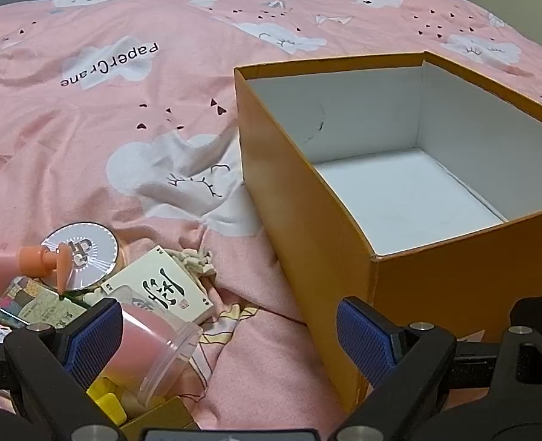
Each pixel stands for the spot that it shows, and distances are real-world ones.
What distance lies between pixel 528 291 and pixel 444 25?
1.054m

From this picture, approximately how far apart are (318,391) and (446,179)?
0.883 feet

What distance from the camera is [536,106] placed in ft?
0.993

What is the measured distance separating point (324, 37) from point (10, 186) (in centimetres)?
73.9

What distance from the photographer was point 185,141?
0.468 metres

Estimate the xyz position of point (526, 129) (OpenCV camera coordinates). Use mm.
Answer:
(209, -70, 320)

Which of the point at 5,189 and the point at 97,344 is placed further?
the point at 5,189

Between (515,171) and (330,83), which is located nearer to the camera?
(515,171)

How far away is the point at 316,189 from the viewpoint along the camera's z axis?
21.3 cm

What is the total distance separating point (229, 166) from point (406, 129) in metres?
0.202

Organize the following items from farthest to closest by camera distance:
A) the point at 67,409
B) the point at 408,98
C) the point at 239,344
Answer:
the point at 408,98
the point at 239,344
the point at 67,409

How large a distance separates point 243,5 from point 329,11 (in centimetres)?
23.6

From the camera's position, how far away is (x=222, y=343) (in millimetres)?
314

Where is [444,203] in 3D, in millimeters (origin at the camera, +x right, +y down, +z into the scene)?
(166, -15, 408)

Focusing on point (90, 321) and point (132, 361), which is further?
point (132, 361)

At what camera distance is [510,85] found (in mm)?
793

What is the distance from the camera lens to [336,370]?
0.241m

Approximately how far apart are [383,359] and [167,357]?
0.553 feet

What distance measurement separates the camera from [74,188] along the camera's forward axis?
0.393 m

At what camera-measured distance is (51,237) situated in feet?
1.146

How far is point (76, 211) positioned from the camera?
0.382 metres

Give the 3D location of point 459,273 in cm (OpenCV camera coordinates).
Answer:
(8.1, 2.3, 18.1)

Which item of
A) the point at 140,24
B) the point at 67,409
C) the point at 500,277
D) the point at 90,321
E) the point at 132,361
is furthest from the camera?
the point at 140,24
